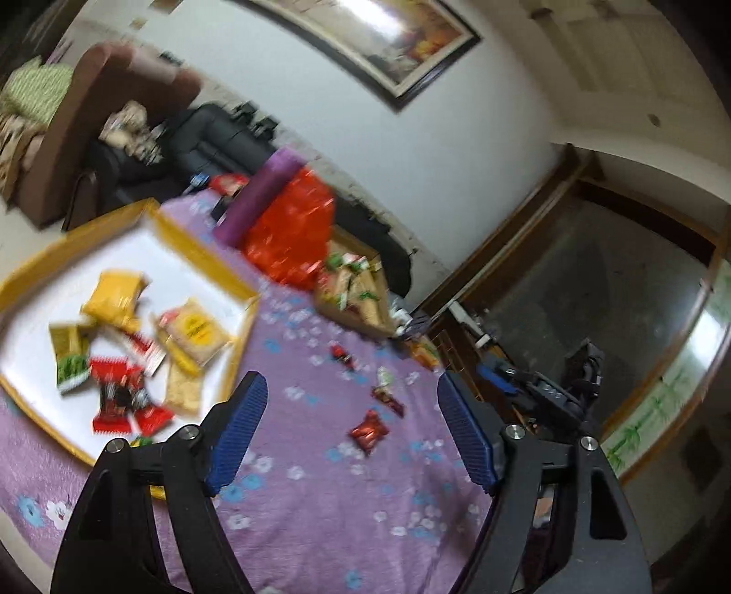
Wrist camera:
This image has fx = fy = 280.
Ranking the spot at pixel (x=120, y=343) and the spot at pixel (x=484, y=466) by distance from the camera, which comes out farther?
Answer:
the spot at pixel (x=120, y=343)
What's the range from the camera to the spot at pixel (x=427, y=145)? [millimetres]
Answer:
1654 millimetres
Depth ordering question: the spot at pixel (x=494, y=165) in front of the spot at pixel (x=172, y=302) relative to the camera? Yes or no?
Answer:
no
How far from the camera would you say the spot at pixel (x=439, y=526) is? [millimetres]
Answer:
319 millimetres
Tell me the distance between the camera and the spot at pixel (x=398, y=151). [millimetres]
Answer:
1667 millimetres
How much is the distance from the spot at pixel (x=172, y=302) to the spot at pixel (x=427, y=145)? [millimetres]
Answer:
1867 millimetres
